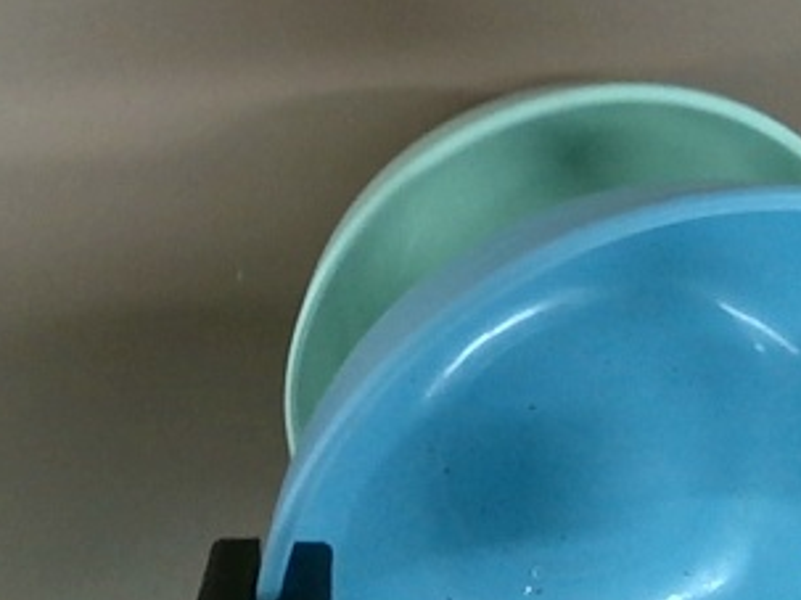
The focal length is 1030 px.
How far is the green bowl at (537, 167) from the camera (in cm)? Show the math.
Actual size ≈ 10.7 cm
Opposite edges: (297, 322), (748, 108)
Apparent size = √((748 − 297)² + (322 − 108)²) = 499 px
Depth = focal length × actual size ÷ apparent size = 1030 × 10.7 ÷ 499 = 22.1 cm
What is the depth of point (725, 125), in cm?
22.4
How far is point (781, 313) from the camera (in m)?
0.172
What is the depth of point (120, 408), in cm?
27.4
